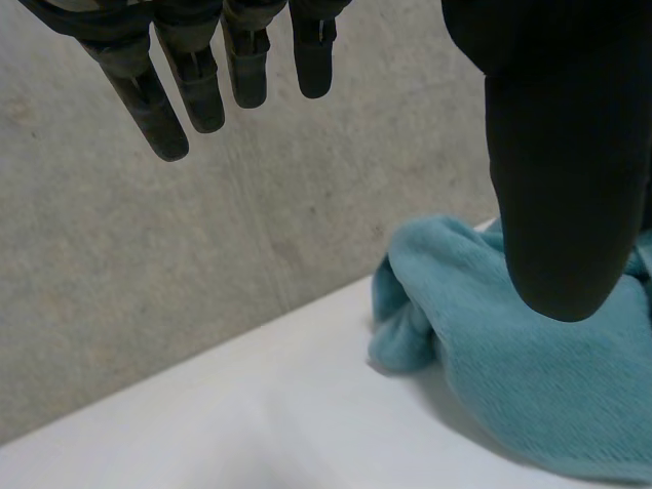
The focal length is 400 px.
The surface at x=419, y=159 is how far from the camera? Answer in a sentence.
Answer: The image puts the surface at x=419, y=159 at a depth of 785 mm.
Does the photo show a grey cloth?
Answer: no
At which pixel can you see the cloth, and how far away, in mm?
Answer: x=511, y=348, 315 mm
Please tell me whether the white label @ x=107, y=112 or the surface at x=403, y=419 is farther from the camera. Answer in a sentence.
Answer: I can't tell, because I don't see any white label.
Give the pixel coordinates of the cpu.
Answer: The camera can't see the cpu from here.
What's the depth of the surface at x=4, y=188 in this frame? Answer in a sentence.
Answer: Relative to the camera, the surface at x=4, y=188 sits at a depth of 519 mm.
